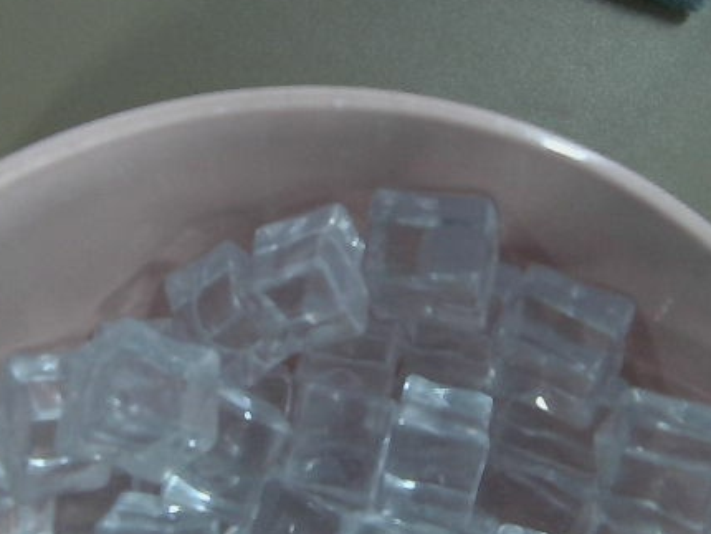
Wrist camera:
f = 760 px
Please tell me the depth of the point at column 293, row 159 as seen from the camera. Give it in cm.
~12.9 cm

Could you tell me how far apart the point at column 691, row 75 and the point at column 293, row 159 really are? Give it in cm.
~16.0 cm

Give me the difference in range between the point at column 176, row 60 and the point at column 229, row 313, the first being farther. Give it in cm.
~6.1 cm

